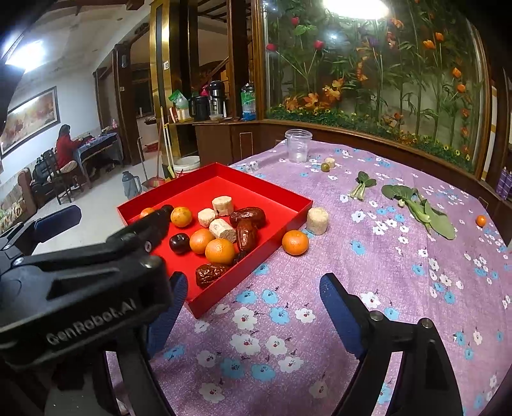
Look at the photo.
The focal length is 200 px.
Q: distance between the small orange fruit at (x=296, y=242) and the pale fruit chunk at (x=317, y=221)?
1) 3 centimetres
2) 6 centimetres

2

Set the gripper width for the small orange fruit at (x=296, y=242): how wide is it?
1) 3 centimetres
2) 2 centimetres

1

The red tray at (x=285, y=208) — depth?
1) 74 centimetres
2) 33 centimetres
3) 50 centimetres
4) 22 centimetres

2

